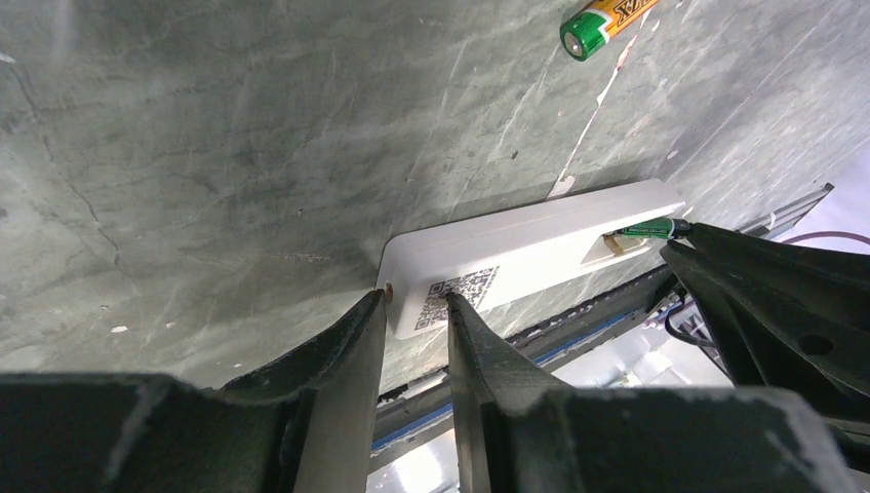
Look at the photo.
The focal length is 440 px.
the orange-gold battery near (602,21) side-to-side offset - 1.9 in right
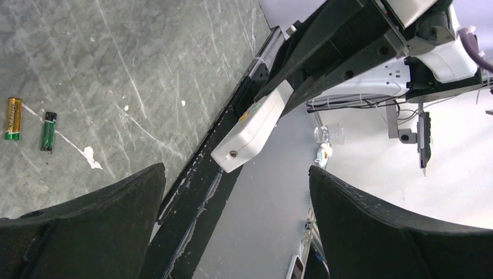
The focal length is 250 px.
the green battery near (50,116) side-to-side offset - 8.2 in left
